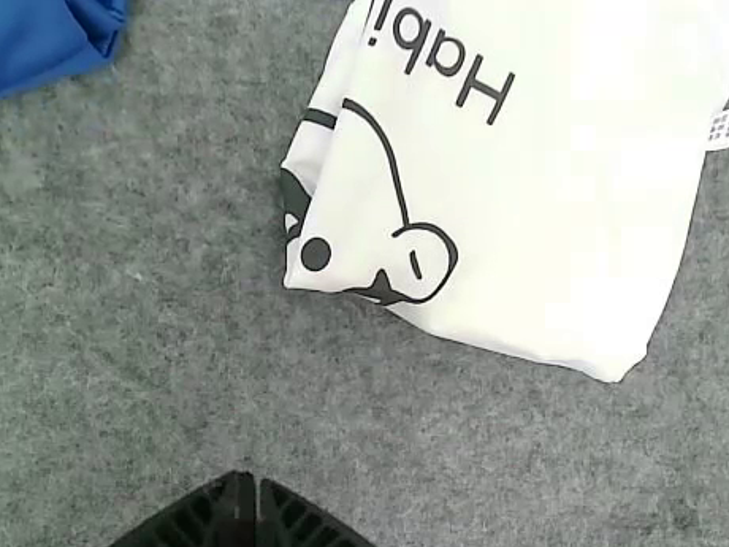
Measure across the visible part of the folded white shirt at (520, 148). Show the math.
Real size ≈ 14.1 cm
Opposite edges: (313, 92), (696, 196)
Size in the image = √((696 − 313)² + (196 − 92)²) = 397 px
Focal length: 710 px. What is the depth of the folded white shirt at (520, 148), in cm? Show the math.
Distance = focal length × real size ÷ size in the image = 710 × 14.1 ÷ 397 = 25.2 cm
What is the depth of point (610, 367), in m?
0.260
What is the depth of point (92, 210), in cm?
24.0
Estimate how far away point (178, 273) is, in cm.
24.9
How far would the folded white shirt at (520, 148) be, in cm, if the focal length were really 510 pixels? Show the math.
Distance = focal length × real size ÷ size in the image = 510 × 14.1 ÷ 397 = 18.1 cm
